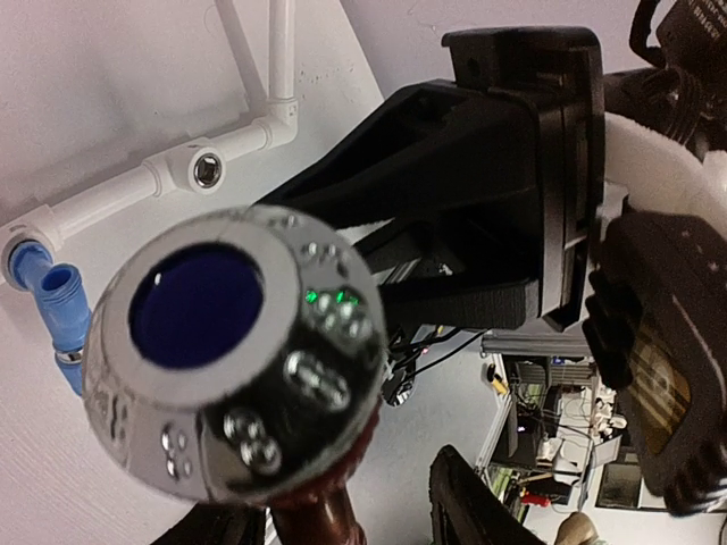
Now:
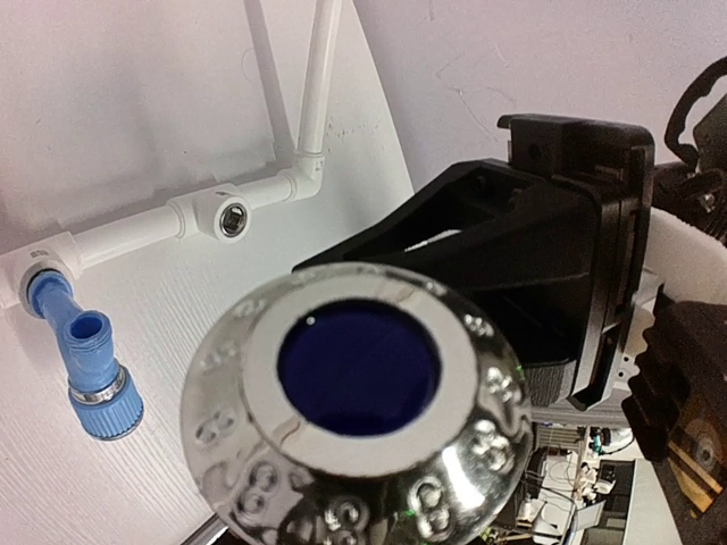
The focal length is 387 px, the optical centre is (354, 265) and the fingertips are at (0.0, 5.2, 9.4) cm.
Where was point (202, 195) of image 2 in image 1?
[175, 151]
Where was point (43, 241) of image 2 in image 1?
[22, 216]
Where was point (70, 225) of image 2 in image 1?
[48, 198]
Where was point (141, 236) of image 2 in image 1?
[118, 199]
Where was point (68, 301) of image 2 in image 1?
[47, 267]
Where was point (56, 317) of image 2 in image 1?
[34, 282]
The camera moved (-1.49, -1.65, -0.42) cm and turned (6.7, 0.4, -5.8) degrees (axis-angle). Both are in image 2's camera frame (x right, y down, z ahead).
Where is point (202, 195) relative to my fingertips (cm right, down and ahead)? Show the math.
Match in image 1: (175, 151)
Lens distortion: too large to triangulate
Estimated depth ~ 28.8 cm
Right of the camera ~ -12.0 cm
Down from the camera ~ -5.5 cm
Offset = (right, down, depth) - fingertips = (-12.0, -5.5, 28.8) - (0.0, 5.2, 9.4) = (-12.0, -10.7, 19.4) cm
Is that point where the fingertips would close? no
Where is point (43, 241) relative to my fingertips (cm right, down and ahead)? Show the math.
Match in image 1: (22, 216)
Lens distortion: too large to triangulate
Estimated depth ~ 20.1 cm
Right of the camera ~ -20.8 cm
Down from the camera ~ -1.6 cm
Offset = (right, down, depth) - fingertips = (-20.8, -1.6, 20.1) - (0.0, 5.2, 9.4) = (-20.8, -6.8, 10.7) cm
Is that point where the fingertips would close? no
